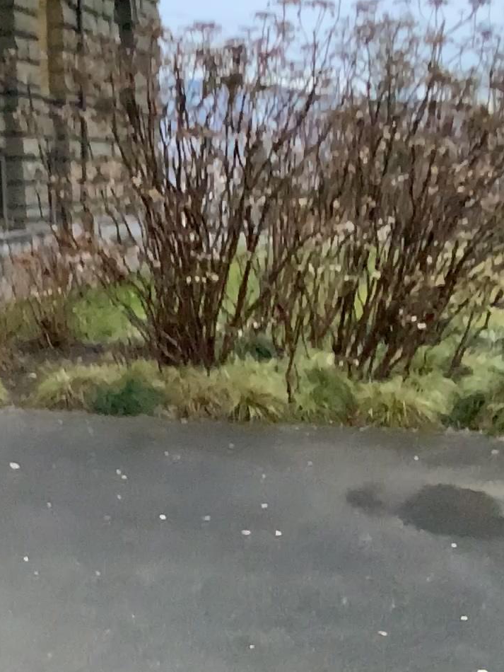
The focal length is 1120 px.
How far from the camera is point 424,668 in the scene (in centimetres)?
360

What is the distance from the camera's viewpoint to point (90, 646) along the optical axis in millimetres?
3636

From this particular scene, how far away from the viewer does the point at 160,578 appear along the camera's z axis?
169 inches

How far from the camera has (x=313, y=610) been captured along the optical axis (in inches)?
160
